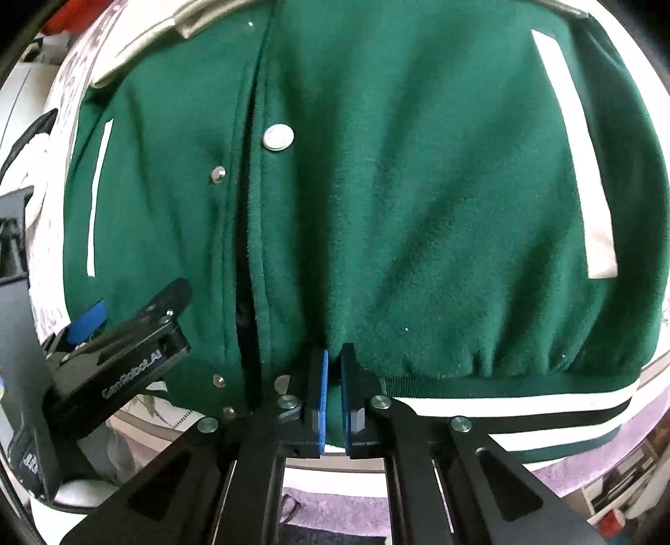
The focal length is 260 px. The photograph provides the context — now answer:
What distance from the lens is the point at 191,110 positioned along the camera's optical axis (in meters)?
0.087

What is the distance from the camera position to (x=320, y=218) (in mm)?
90

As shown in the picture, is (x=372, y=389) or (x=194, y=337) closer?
(x=372, y=389)

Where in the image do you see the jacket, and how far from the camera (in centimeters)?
(418, 209), 9.0 centimeters

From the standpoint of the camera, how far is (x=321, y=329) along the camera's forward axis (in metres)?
0.099

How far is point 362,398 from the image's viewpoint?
72 mm

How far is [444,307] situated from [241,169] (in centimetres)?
9.9

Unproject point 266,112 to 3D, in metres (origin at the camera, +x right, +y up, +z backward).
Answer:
(-0.029, 0.070, -0.086)

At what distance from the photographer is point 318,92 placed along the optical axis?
0.081 m

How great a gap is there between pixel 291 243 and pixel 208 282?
4.2 cm

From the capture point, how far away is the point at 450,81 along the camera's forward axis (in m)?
0.077

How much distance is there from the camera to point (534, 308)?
3.64 inches

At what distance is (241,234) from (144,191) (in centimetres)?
6.9

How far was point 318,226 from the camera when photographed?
3.59 inches

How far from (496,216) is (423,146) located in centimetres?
4.1

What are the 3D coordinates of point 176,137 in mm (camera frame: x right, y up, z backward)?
(-76, 70, -91)
